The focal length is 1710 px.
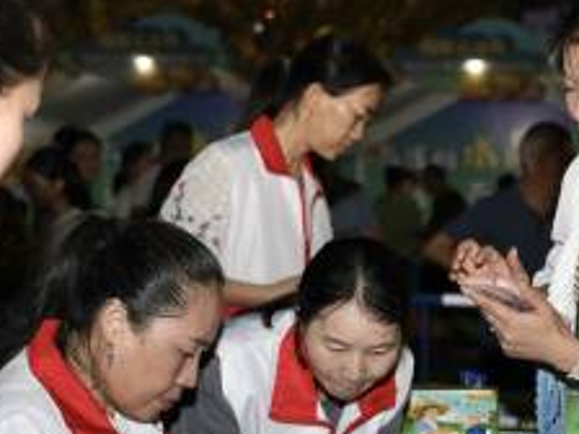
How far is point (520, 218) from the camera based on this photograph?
744 cm

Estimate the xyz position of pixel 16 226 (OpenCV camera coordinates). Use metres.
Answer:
(-1.08, 0.04, 6.88)

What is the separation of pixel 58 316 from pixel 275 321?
74 centimetres

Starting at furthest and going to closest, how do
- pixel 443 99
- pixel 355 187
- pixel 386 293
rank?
pixel 443 99, pixel 355 187, pixel 386 293

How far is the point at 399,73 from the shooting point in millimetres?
16684

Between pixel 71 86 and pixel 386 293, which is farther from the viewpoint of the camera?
pixel 71 86

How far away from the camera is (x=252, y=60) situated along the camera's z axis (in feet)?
91.5

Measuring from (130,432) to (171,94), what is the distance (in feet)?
43.9

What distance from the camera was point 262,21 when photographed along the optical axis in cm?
2834

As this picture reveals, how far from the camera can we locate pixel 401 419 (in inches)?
159

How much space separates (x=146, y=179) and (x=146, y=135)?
5432 millimetres

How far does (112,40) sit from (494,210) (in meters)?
9.28

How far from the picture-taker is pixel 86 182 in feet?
31.3

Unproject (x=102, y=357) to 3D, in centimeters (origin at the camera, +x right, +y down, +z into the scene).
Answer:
(-32, 24, 293)

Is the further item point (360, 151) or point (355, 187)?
point (360, 151)

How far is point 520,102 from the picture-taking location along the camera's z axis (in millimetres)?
16080

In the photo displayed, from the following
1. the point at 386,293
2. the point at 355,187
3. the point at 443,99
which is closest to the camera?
the point at 386,293

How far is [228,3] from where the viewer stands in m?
28.2

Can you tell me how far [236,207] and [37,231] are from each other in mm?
3360

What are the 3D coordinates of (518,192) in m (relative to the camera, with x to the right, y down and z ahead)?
(1.01, -0.11, 7.53)

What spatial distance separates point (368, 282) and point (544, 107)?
12858mm

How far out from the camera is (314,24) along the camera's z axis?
28267 millimetres
